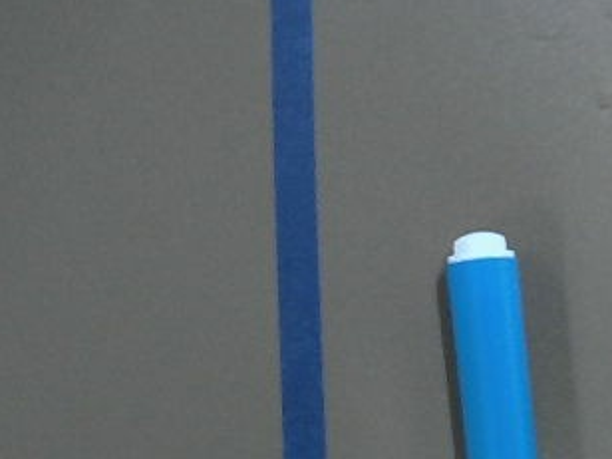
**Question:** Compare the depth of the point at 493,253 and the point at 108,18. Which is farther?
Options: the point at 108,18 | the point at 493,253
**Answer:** the point at 108,18

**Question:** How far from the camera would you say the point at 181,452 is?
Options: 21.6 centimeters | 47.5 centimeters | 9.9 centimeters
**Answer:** 21.6 centimeters

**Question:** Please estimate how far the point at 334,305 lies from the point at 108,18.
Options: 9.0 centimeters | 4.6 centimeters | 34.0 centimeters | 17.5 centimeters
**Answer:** 9.0 centimeters

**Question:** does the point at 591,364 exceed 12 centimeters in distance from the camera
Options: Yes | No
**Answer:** Yes

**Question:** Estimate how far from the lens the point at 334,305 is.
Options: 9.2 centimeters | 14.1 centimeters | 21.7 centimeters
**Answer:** 21.7 centimeters

